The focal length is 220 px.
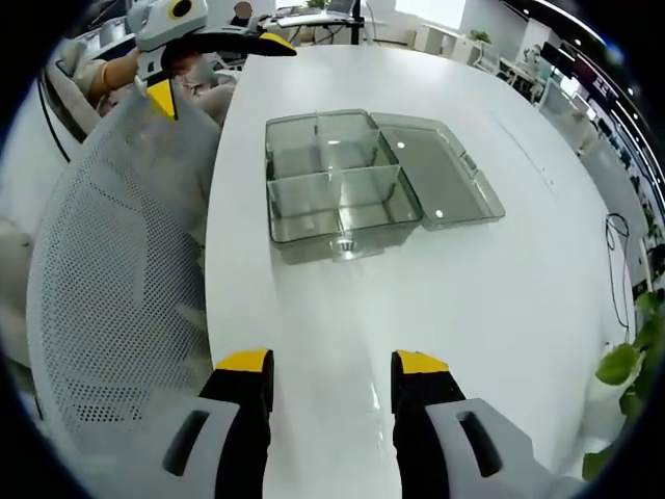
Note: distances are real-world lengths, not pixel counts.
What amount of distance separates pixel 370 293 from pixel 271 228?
0.313 ft

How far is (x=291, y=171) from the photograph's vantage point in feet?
0.763

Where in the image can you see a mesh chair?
[115, 261]

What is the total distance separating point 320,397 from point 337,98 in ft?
1.358

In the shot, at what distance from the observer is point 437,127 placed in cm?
23.9

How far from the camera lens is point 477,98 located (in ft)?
1.237

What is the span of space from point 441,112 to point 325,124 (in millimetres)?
251

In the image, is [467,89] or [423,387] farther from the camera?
[467,89]

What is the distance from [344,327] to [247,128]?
30.3 centimetres

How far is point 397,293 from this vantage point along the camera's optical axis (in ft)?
0.592

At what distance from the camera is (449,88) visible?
37.5 cm

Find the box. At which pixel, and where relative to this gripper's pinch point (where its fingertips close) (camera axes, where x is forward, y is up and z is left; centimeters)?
[330, 182], offset (5.0, 12.1, 0.6)

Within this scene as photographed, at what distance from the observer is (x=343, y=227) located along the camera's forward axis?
20.4 centimetres

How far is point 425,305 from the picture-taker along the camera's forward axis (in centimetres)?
17.6

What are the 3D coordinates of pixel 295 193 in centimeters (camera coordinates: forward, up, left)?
(17.9, 5.1, 3.2)

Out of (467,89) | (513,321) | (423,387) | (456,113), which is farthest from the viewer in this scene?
(467,89)

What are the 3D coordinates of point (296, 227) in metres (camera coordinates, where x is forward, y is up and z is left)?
(0.204, 0.026, 0.034)

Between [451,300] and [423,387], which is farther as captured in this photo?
[451,300]

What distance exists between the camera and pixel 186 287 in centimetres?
18.0
